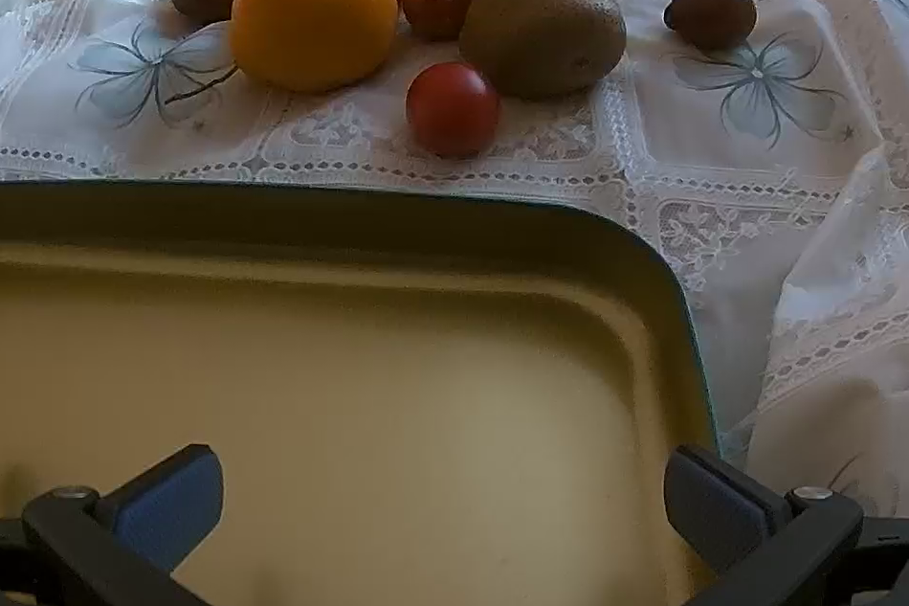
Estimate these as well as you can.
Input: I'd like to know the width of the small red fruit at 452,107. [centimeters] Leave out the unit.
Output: 3.3
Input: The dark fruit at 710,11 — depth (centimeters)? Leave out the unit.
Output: 27.7
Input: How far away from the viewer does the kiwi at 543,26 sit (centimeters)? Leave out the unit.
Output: 24.9
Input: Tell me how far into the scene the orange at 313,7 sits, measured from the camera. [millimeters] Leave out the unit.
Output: 251
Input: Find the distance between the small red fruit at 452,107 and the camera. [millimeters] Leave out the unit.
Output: 241
